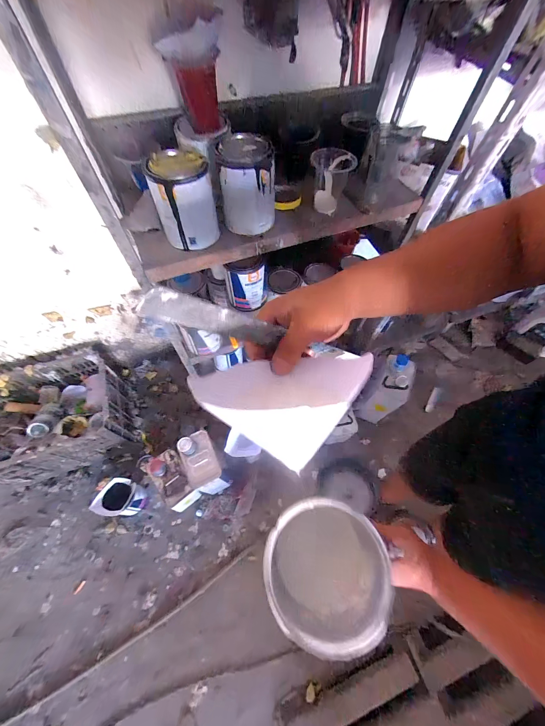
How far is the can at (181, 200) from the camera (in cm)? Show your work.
Edges: (172, 148), (192, 251)
True size ≈ 19.0 cm
Size in the image = √((192 - 172)² + (251 - 148)²) = 105 px
Focal length ≈ 270 px
Depth = focal length × true size / size in the image = 270 × 19.0 / 105 = 48.9 cm
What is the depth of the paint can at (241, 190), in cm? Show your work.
Edges: (245, 133), (245, 236)
True size ≈ 19.5 cm
Size in the image = 236 - 133 = 103 px
Depth = focal length × true size / size in the image = 270 × 19.5 / 103 = 51.1 cm
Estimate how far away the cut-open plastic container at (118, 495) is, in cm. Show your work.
Edges: (92, 500), (147, 500)
True size ≈ 19.7 cm
Size in the image = 147 - 92 = 55 px
Depth = focal length × true size / size in the image = 270 × 19.7 / 55 = 96.7 cm
